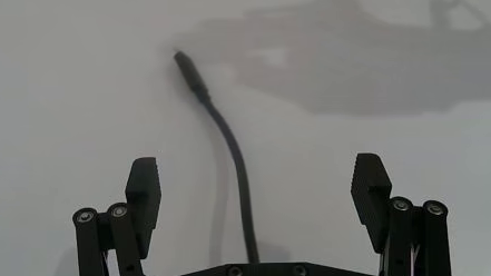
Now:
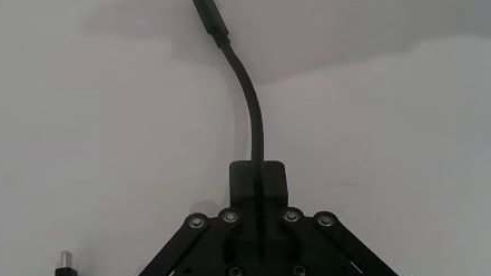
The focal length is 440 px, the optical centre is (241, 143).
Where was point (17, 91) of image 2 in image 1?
[1, 139]
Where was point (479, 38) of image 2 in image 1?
[418, 110]
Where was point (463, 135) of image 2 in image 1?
[410, 189]
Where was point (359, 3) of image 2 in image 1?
[320, 77]
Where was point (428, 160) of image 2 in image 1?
hidden
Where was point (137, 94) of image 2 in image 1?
[123, 146]
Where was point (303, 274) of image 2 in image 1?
on the gripper
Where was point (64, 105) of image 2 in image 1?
[49, 154]
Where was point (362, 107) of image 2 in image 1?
[326, 164]
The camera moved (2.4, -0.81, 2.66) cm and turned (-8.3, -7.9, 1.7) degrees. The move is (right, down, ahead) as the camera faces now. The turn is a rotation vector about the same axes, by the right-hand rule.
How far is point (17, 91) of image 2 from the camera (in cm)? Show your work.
Same point in image 1: (1, 139)
Lens distortion: small
Without the rotation = (1, 139) rotated by (8.3, 7.9, -1.7) degrees = (72, 83)
Parallax in x = 72 - 17 = 55 px
Pixels from centre = 72 - 241 = -169 px
Depth = (focal length · move right - pixels from centre · move ahead) / parallax = (440 · 2.4 - (-169) · 2.66) / 55 = (1056 - (-449.54)) / 55 = 1505.54 / 55 = 27.4 cm
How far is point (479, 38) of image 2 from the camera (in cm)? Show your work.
Same point in image 1: (418, 110)
Lens distortion: small
Without the rotation = (418, 110) rotated by (8.3, 7.9, -1.7) degrees = (496, 33)
Parallax in x = 496 - 479 = 17 px
Pixels from centre = 496 - 241 = 255 px
Depth = (focal length · move right - pixels from centre · move ahead) / parallax = (440 · 2.4 - 255 · 2.66) / 17 = (1056 - 678.3) / 17 = 377.7 / 17 = 22.2 cm
